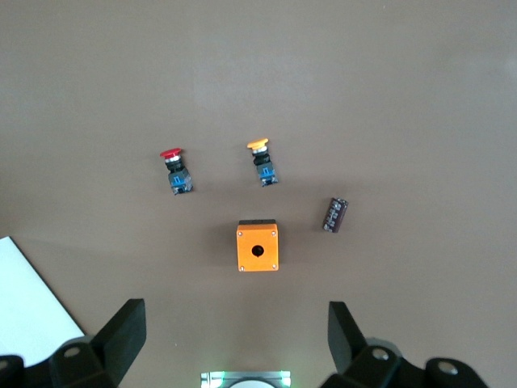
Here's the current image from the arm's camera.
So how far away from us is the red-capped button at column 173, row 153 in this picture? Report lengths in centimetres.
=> 54.4 centimetres.
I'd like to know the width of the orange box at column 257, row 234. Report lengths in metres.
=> 0.073 metres.
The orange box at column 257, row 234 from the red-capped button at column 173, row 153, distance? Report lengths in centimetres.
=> 20.4 centimetres.
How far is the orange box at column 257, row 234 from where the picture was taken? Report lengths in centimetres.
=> 55.0 centimetres.
